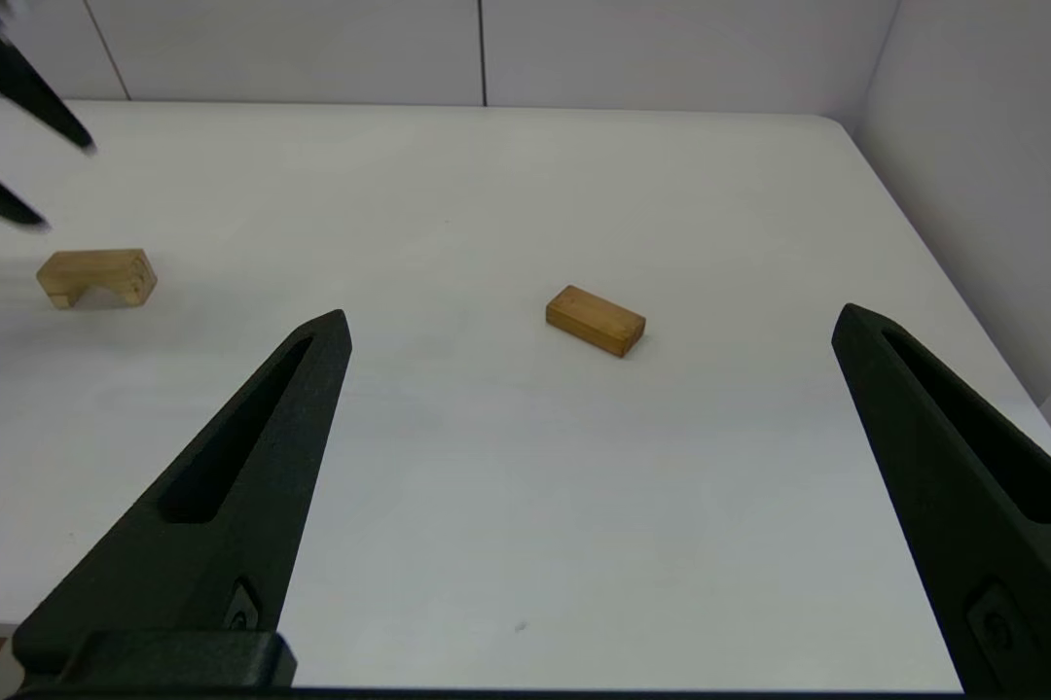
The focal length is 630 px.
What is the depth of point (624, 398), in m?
0.37
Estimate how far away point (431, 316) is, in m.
0.42
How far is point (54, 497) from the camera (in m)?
0.32
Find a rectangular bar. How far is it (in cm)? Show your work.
Location: (595, 319)
Opposite edges: (551, 300), (638, 340)
Size in pixels = √((638 - 551)² + (340 - 300)²) = 96 px
True size ≈ 6.3 cm
Distance from the camera = focal length · true size / size in pixels = 630 · 6.3 / 96 = 41.3 cm
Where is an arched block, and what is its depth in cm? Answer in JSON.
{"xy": [98, 278], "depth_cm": 41.4}
